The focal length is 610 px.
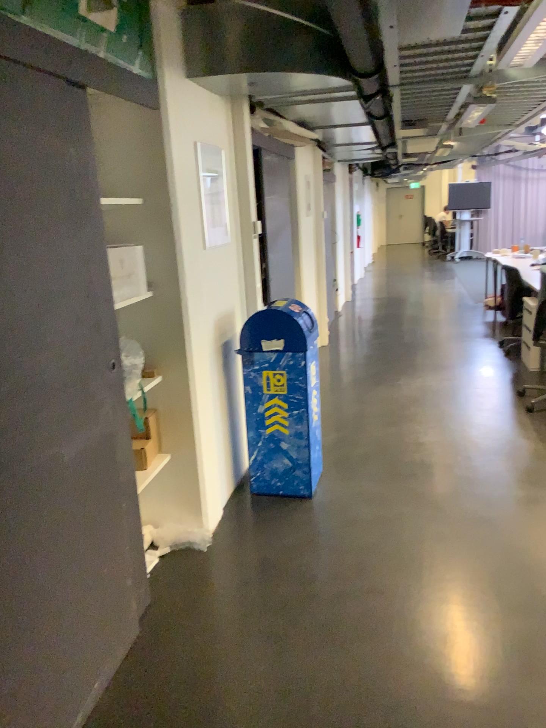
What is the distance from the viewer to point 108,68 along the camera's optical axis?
206 centimetres

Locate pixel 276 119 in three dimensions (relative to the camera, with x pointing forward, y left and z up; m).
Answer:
(4.55, -0.02, 1.85)

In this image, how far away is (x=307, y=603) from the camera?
2.50 m

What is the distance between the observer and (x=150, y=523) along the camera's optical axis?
292 cm

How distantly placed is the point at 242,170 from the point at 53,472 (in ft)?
8.09

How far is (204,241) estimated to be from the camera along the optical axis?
3171mm

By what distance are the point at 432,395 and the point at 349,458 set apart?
53.8 inches

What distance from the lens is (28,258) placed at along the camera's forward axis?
1689 millimetres

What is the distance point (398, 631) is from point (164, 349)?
1.55m

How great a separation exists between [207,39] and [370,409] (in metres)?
2.92

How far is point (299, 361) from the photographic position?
334 centimetres

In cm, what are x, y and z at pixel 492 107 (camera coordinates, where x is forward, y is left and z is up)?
(373, -136, 159)

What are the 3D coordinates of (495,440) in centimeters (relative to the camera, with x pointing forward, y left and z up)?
(403, -147, -51)

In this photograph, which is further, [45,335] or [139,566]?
[139,566]

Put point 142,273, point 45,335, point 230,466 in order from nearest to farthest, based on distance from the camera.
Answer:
point 45,335 < point 142,273 < point 230,466

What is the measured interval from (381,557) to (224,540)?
770 mm

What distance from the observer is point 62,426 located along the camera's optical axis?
1874 mm

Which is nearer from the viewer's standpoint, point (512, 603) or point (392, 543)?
point (512, 603)

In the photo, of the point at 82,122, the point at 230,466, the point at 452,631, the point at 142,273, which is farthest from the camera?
the point at 230,466

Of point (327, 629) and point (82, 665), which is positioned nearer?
point (82, 665)

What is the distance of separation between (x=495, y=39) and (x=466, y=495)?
2.25 m

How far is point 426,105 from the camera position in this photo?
3484mm

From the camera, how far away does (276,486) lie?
134 inches
